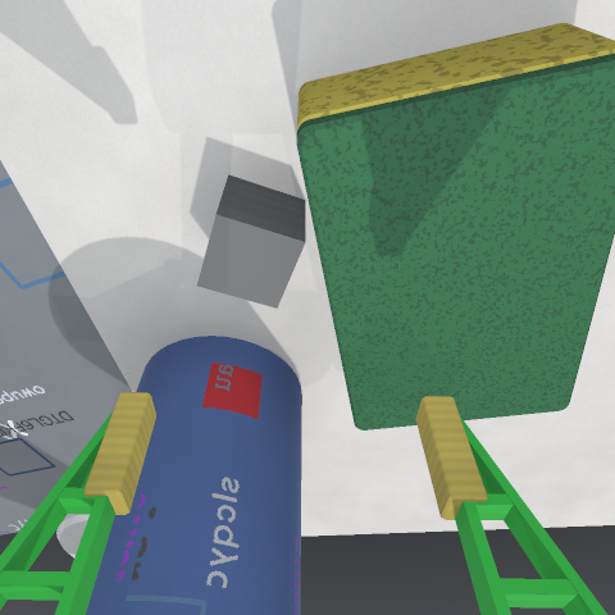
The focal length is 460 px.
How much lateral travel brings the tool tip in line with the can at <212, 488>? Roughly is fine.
left 2 centimeters

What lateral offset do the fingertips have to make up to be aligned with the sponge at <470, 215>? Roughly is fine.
right 4 centimeters

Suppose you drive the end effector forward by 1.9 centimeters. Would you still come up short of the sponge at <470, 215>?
yes

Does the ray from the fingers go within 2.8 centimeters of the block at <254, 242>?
yes

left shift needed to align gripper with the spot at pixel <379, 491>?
no

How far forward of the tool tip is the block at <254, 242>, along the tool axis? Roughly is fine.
5 centimeters

